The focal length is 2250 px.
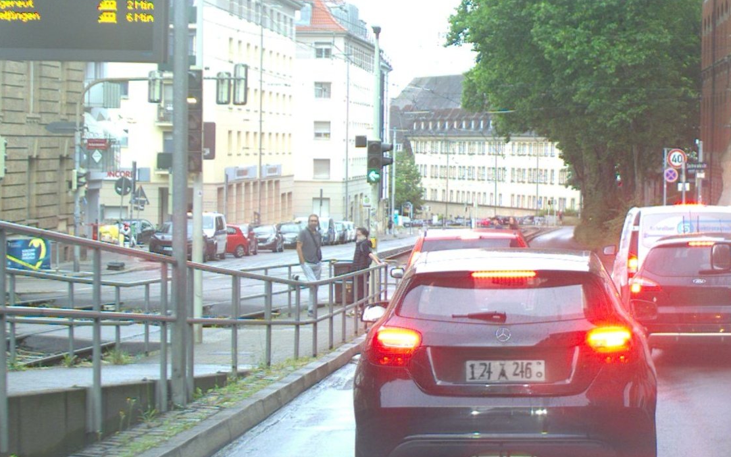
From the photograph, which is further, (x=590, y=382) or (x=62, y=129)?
(x=62, y=129)

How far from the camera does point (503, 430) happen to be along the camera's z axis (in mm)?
12438

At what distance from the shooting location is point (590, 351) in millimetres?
12477

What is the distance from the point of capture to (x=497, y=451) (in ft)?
40.2

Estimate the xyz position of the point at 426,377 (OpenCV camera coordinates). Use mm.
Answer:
(343, 832, 12668)

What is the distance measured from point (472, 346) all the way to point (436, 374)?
0.86ft

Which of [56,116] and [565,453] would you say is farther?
[56,116]

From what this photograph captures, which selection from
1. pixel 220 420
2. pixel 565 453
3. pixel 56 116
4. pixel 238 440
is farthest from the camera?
pixel 56 116

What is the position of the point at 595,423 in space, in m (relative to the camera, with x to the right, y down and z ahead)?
(1.27, 1.06, 12.42)

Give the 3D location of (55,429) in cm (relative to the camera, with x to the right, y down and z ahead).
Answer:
(-173, 112, 1260)

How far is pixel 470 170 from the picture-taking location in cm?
1254

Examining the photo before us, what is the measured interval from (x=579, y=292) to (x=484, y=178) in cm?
82

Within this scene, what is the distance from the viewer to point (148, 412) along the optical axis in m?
15.2

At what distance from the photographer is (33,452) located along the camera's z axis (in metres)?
12.1

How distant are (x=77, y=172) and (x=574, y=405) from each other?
64.3 meters

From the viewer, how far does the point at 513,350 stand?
1254 cm

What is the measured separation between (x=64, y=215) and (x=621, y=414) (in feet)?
205

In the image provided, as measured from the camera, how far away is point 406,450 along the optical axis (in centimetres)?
1255

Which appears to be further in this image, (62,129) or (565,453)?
(62,129)

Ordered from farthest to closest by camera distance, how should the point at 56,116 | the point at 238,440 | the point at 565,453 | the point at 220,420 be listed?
the point at 56,116
the point at 220,420
the point at 238,440
the point at 565,453

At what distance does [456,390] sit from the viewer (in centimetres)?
1257

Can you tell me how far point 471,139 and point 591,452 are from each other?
1854 millimetres

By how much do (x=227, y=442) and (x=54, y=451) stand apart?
9.78 ft
